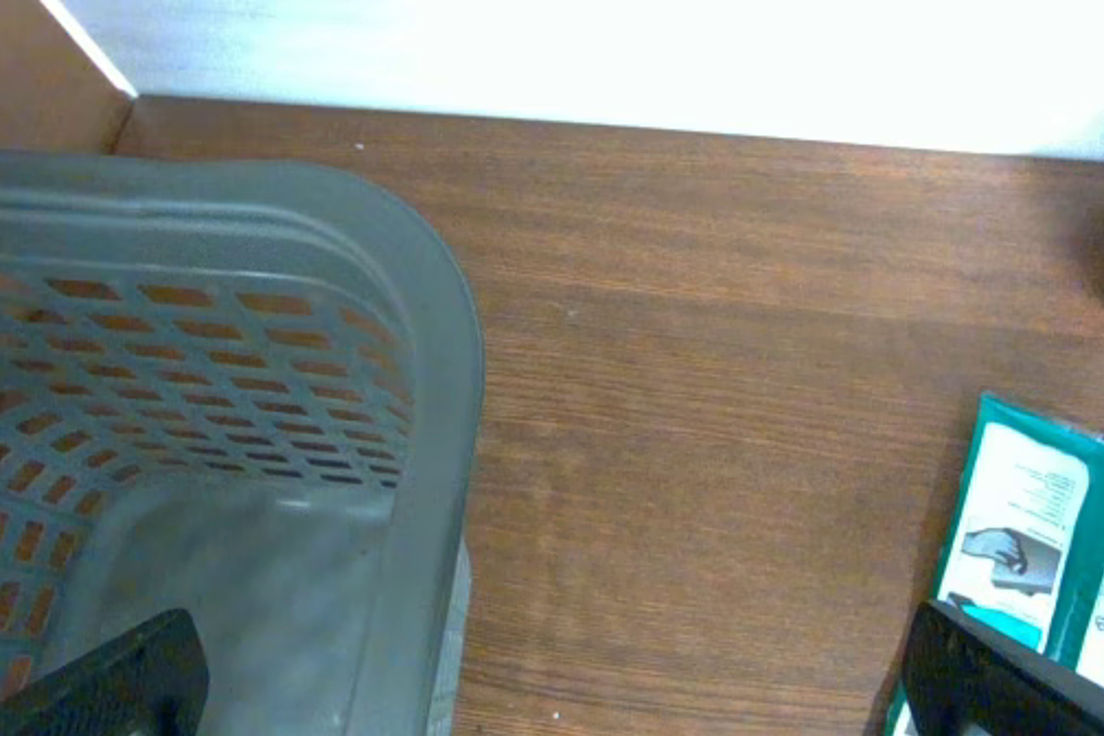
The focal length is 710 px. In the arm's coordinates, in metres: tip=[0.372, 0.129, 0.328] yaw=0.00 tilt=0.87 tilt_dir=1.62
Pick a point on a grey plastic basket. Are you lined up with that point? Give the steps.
Grey plastic basket: at (106, 483)
Going straight down, the gripper lands at: (594, 691)
Error right in the image ≈ -0.299 m
Error up in the image ≈ 0.117 m
Image right, in the arm's axes = (cos(yaw), sin(yaw)) = (cos(0.00), sin(0.00)) = (1.000, 0.000)
Image up, in the arm's axes = (-sin(yaw), cos(yaw)) = (0.000, 1.000)
Move = error right × image right + error up × image up = -0.299 × (1.000, 0.000) + 0.117 × (0.000, 1.000) = (-0.299, 0.117) m
New position = tip + move = (0.372, 0.129) + (-0.299, 0.117) = (0.073, 0.246) m
Distance to move = √((-0.299)² + 0.117²) = 0.321 m
Lined up (within 0.02 m)? 0.321 ≥ 0.02, so no
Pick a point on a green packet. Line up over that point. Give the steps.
Green packet: at (1085, 529)
Going straight down, the gripper lands at: (594, 691)
Error right in the image ≈ 0.288 m
Error up in the image ≈ 0.087 m
Image right, in the arm's axes = (cos(yaw), sin(yaw)) = (cos(0.00), sin(0.00)) = (1.000, 0.000)
Image up, in the arm's axes = (-sin(yaw), cos(yaw)) = (0.000, 1.000)
Move = error right × image right + error up × image up = 0.288 × (1.000, 0.000) + 0.087 × (0.000, 1.000) = (0.288, 0.087) m
New position = tip + move = (0.372, 0.129) + (0.288, 0.087) = (0.660, 0.216) m
Distance to move = √(0.288² + 0.087²) = 0.301 m
Lined up before moving (within 0.02 m)? 0.301 ≥ 0.02, so no
